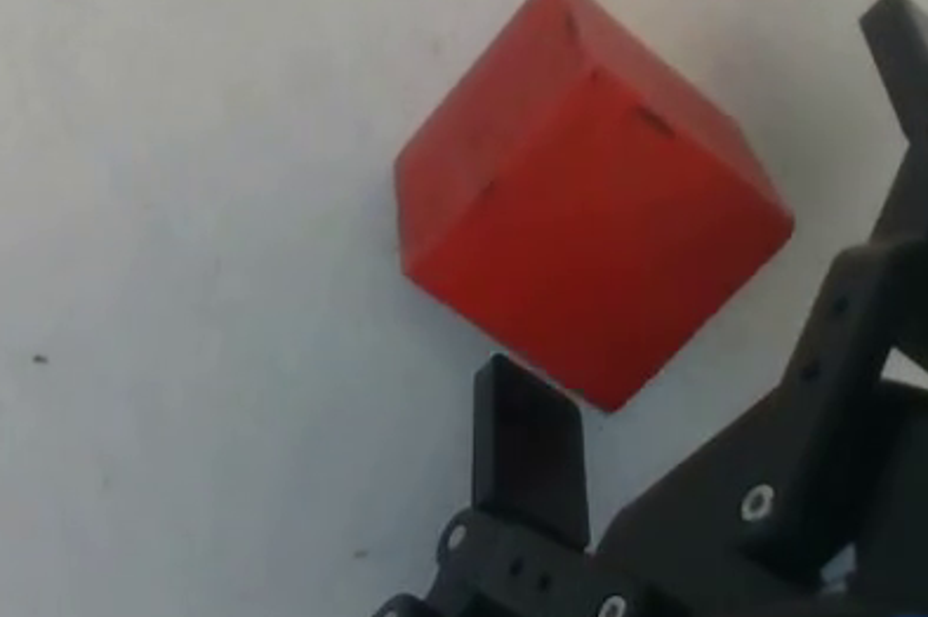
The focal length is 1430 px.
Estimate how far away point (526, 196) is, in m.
0.24
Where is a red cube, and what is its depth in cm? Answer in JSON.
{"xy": [587, 210], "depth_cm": 23.8}
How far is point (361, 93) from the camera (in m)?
0.27
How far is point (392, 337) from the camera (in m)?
0.30
